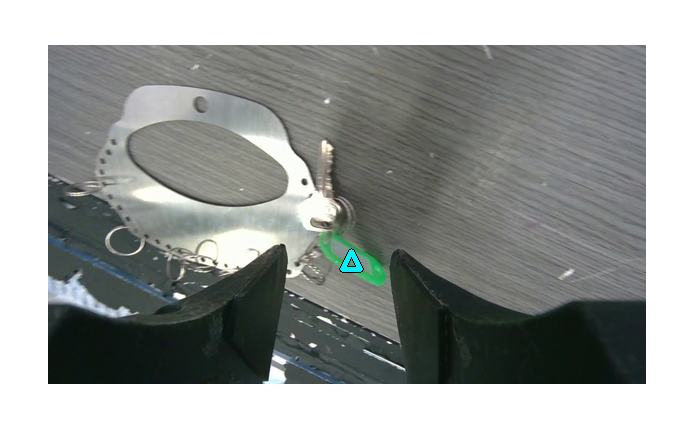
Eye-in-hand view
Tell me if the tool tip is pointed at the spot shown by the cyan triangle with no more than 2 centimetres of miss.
no

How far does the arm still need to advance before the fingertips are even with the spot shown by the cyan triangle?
2.0 centimetres

